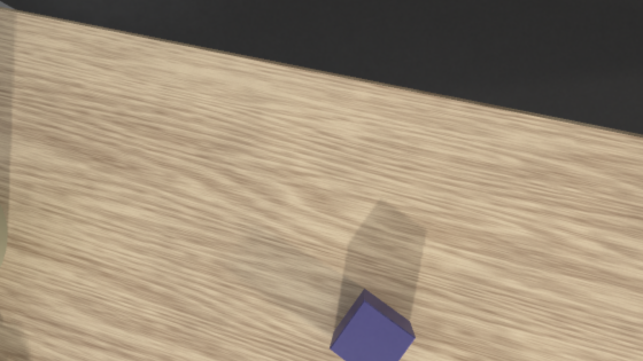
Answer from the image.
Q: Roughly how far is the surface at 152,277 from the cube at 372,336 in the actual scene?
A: 124 millimetres
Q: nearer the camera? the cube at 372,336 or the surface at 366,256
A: the cube at 372,336
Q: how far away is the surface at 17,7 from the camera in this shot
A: 939 millimetres
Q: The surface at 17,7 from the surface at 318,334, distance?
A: 1098 millimetres
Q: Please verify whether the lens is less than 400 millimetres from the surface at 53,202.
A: yes
